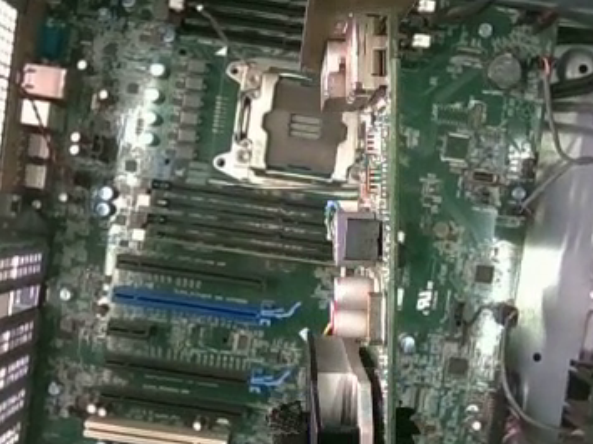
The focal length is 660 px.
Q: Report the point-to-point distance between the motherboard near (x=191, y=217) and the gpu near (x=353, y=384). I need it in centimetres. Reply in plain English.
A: 28.2cm or so.
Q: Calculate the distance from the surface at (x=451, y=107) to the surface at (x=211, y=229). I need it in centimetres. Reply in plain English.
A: Somewhere around 16.3cm.
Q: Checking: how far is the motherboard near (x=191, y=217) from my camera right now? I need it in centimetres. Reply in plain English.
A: Roughly 39.8cm.
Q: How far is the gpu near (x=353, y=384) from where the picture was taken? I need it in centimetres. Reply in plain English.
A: I'd say 12.8cm.
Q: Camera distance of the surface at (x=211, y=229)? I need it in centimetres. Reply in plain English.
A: Estimated at 39.9cm.
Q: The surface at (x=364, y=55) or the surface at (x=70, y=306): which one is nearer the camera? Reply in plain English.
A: Pretty sure it's the surface at (x=364, y=55).
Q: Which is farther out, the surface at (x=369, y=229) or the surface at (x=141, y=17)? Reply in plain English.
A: The more distant is the surface at (x=141, y=17).
